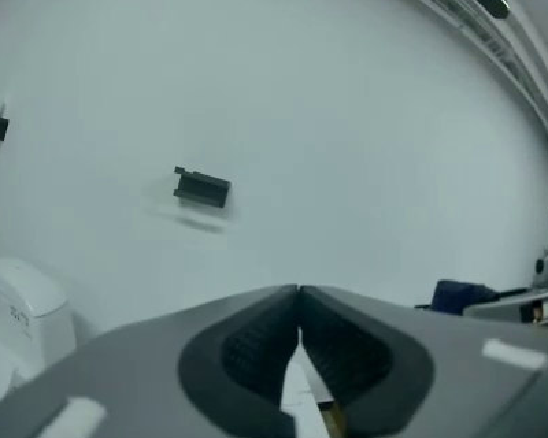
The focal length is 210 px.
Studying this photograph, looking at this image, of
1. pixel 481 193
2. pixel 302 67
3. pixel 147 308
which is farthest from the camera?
pixel 481 193

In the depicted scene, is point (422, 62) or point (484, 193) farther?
point (484, 193)

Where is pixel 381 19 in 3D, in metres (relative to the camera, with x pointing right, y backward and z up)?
(0.528, -0.657, 0.992)

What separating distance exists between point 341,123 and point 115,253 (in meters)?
1.004

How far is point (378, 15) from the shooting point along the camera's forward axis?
651 millimetres

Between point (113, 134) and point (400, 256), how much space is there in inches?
50.80

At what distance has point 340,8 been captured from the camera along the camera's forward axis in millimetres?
629

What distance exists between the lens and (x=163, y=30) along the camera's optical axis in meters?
0.568

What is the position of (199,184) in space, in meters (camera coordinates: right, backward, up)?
(-0.250, -0.669, 0.111)

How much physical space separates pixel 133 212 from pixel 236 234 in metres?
0.382

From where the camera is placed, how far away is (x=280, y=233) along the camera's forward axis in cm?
76.5

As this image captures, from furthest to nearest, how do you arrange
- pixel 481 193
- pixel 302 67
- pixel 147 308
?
1. pixel 481 193
2. pixel 147 308
3. pixel 302 67

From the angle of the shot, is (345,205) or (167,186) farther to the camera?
(345,205)

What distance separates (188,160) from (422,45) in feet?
4.348

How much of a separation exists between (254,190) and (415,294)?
957 millimetres

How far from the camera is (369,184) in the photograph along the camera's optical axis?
30.72 inches

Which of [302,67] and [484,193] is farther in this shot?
[484,193]

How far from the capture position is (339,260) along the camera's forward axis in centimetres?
81.6

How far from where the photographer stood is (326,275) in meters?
0.820

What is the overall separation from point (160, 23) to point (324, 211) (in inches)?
39.91

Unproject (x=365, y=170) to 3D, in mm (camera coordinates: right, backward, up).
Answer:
(369, -768, 191)

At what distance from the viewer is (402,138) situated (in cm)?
76.9

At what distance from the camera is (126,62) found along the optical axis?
57.5 centimetres
